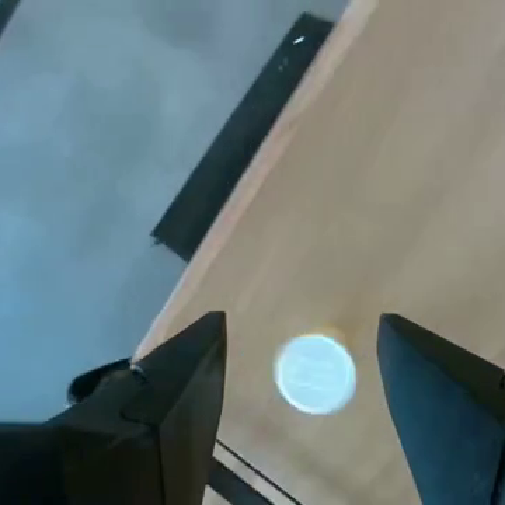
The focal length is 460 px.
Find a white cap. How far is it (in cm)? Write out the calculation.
Location: (314, 371)
Edge pixels: (286, 345), (344, 403)
Apparent span = √((344 - 286)² + (403 - 345)²) = 82 px
Physical span ≈ 2.7 cm
Distance = focal length · physical span / apparent span = 460 · 2.7 / 82 = 15.1 cm
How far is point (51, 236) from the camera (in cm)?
136.4
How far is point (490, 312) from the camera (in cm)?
20.0
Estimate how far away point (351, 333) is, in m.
0.212
